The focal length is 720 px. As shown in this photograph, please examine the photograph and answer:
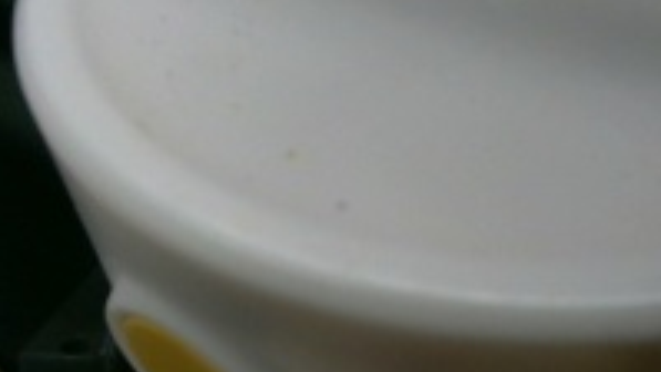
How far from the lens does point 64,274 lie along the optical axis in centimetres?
22.3

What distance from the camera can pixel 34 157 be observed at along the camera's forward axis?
0.833 feet

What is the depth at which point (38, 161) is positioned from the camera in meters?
0.253

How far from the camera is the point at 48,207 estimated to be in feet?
0.785

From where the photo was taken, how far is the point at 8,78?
0.282 meters

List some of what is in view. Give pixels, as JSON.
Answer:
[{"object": "held jar", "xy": [516, 204]}]
